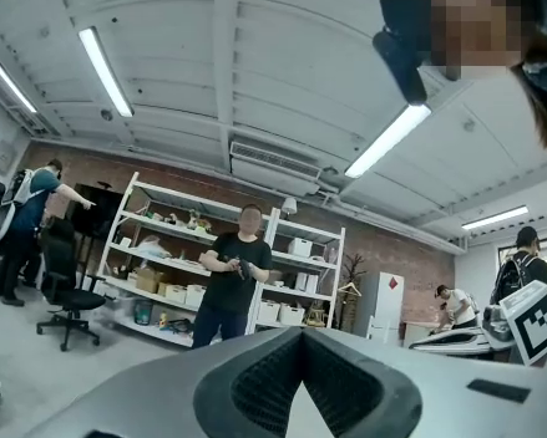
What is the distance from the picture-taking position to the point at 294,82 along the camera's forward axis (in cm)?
164.8

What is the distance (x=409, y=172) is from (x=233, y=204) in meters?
2.688

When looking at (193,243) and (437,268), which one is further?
(437,268)

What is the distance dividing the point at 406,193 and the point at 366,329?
7.499 feet

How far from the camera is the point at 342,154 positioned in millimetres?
2403

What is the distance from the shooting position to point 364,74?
4.386ft

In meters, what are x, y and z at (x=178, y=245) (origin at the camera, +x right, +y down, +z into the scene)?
(-1.400, 0.372, 2.654)

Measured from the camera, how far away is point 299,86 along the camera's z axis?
5.490ft

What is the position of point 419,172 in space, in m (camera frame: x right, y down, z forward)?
(1.997, -0.703, 2.151)

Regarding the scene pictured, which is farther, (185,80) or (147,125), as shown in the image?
(147,125)

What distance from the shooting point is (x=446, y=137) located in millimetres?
1506

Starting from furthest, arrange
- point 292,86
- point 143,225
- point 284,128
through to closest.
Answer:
point 143,225 → point 284,128 → point 292,86

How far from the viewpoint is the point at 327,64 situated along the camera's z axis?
1376 millimetres

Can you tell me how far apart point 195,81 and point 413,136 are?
250.2cm

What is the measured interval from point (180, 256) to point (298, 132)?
233.6cm

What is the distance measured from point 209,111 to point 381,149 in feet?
6.887

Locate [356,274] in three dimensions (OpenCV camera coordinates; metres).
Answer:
(1.421, 0.943, 2.923)

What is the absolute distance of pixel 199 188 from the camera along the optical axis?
3.037 m

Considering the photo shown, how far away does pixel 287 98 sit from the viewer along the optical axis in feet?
6.069

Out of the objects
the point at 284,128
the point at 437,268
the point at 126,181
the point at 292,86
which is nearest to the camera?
the point at 292,86

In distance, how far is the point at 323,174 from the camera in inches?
113.56

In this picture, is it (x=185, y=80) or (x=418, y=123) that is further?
(x=185, y=80)

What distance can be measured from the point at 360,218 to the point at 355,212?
0.190 metres
